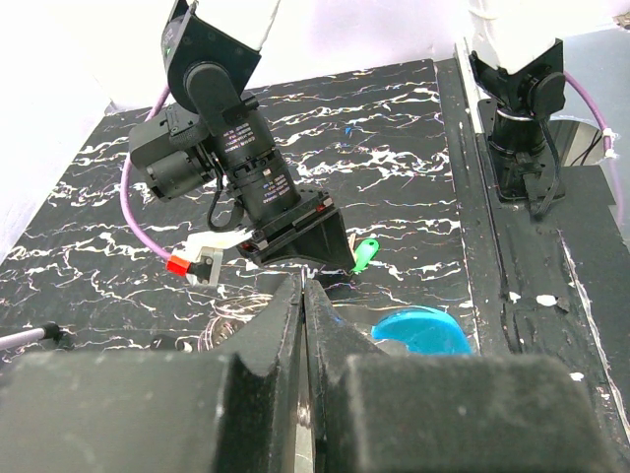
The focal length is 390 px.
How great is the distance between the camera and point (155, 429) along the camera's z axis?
30 mm

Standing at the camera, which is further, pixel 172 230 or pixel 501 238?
pixel 172 230

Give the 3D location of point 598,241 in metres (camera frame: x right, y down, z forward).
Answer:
(0.304, 0.002, 0.399)

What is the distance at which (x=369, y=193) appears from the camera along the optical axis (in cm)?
51.9

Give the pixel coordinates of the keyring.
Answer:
(229, 313)

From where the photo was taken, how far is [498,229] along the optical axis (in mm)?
445

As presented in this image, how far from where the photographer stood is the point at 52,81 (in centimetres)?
74.2

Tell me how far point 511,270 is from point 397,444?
431 millimetres

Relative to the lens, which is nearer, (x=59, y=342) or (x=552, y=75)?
(x=552, y=75)

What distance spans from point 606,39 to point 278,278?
63.0 centimetres

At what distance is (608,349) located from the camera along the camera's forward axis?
13.23 inches

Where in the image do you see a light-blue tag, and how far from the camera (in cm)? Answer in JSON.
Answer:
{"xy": [418, 330], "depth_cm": 16.3}

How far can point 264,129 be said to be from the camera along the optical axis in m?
0.331

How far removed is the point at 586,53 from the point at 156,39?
2.458 ft

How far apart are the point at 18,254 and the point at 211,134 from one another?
0.517m

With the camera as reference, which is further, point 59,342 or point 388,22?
point 388,22

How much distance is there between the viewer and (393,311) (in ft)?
1.342

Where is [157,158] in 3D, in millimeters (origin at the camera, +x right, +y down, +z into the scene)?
(-130, -70, 330)

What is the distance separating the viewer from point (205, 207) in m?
0.582
